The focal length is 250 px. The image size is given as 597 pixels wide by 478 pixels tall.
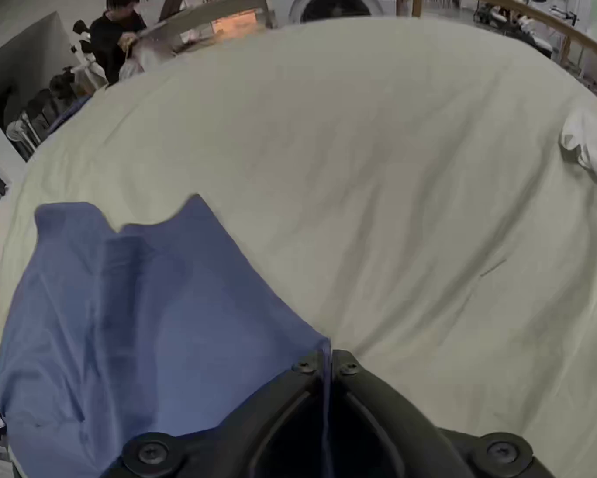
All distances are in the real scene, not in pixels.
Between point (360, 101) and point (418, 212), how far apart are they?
0.486 ft

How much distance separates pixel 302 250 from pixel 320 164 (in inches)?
2.84

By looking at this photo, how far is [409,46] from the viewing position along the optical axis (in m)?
0.316

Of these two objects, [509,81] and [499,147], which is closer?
[499,147]

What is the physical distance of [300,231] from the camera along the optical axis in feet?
0.524

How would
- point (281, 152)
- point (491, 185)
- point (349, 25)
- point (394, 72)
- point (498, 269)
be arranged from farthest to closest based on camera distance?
point (349, 25) > point (394, 72) > point (281, 152) > point (491, 185) > point (498, 269)

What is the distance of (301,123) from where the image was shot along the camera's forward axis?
220 millimetres

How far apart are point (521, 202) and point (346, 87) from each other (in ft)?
0.715

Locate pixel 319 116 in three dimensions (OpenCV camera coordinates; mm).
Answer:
(18, -119, 222)

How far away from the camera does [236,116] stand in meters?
0.255

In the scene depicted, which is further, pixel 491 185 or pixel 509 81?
pixel 509 81

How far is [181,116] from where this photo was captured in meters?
0.296

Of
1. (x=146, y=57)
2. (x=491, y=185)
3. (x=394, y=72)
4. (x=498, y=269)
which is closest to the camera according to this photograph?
(x=498, y=269)

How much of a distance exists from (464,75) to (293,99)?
9.37 inches

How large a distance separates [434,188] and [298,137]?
12.3 centimetres

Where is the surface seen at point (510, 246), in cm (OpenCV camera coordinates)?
(13.6, 0.4, 12.1)

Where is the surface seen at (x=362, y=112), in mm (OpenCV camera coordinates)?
(59, -122, 213)

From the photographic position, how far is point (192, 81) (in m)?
0.381

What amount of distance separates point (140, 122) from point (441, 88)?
44.7 centimetres

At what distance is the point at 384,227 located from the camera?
0.481 feet

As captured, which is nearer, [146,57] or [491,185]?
[491,185]

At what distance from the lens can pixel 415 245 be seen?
0.445 feet

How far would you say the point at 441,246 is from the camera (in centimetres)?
13.1
